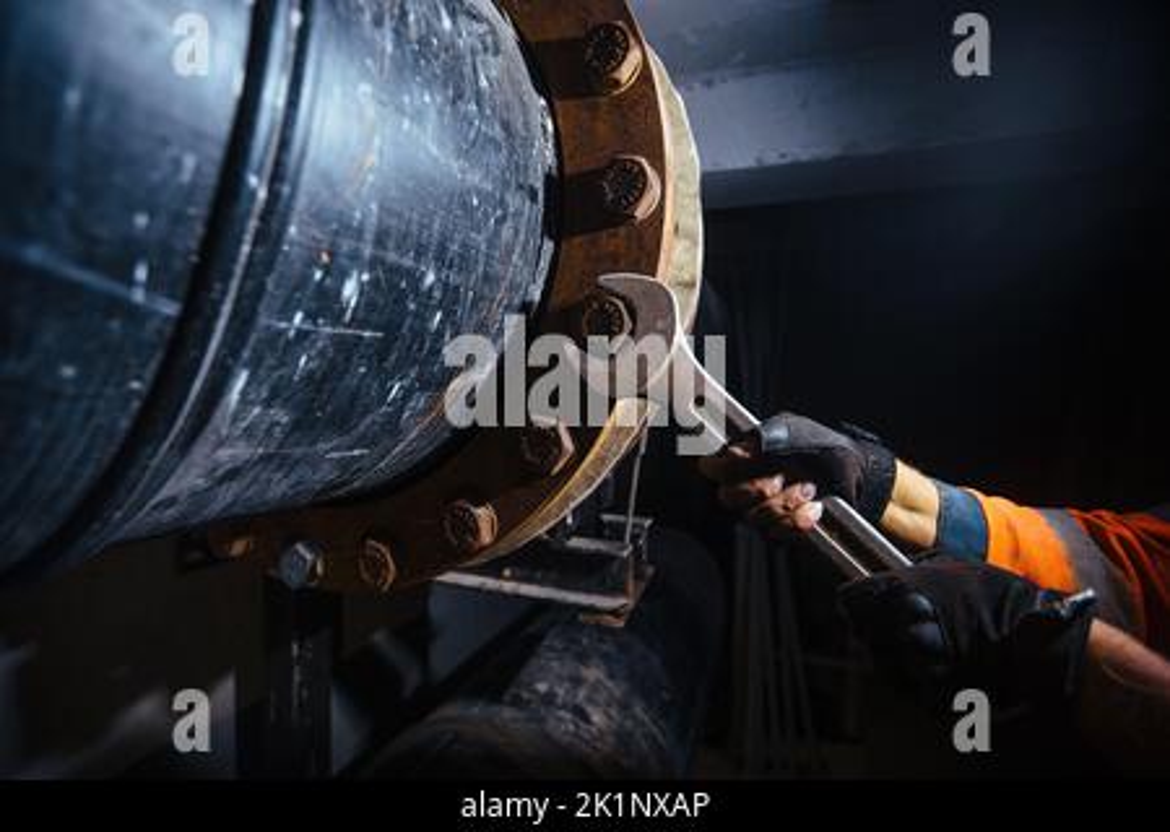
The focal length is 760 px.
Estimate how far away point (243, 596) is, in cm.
111.6
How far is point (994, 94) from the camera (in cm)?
99.5
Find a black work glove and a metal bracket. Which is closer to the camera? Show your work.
Black work glove: at (971, 633), depth: about 63.5 cm
Metal bracket: at (573, 570), depth: about 86.4 cm
Depths: 63.5 < 86.4
Answer: black work glove
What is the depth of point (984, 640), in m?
0.638
